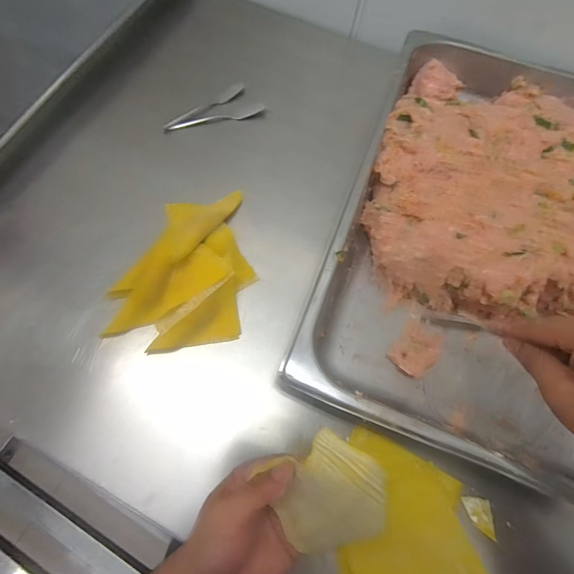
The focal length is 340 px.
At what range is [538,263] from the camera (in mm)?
345

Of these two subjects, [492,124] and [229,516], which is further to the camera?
[492,124]

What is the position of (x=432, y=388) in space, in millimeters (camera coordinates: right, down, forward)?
(143, 101, 346)

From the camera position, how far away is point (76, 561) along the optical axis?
0.997 m

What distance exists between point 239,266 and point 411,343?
0.196 metres

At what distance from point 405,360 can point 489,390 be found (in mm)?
92

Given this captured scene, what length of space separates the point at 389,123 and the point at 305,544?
42.5 centimetres

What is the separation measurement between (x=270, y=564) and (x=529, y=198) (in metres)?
0.422

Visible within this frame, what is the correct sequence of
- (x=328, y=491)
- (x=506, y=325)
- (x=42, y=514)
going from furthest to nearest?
(x=42, y=514) > (x=506, y=325) > (x=328, y=491)

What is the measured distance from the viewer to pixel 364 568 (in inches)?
10.99

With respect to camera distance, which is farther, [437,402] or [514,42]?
[514,42]

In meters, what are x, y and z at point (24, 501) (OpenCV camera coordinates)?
(-0.716, 0.586, 0.889)

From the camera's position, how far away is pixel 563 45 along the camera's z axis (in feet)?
1.645

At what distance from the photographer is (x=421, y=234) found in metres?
0.359

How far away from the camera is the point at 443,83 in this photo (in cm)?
47.8

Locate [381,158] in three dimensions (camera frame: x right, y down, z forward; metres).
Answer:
(0.105, -0.145, 0.397)

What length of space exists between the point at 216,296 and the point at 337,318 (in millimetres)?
130

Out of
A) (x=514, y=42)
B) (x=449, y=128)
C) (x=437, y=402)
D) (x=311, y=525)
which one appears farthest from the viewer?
(x=514, y=42)

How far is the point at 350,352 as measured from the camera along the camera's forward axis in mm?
356

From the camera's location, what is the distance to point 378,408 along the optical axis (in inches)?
10.90

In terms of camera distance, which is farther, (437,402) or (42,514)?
(42,514)

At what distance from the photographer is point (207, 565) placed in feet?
0.737

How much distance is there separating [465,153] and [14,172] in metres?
0.516
